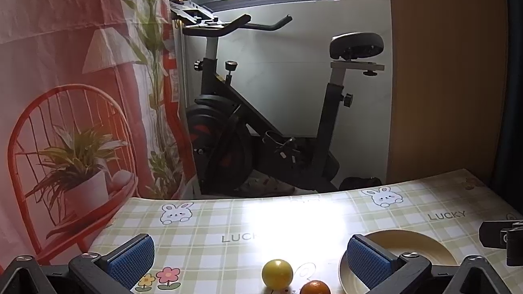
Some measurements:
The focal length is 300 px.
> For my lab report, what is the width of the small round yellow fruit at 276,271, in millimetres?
45 millimetres.
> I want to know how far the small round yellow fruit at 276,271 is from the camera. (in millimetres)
404 millimetres.
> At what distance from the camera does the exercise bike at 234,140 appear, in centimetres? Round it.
138 centimetres.
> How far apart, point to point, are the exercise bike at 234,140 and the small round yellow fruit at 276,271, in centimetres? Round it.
101 centimetres.
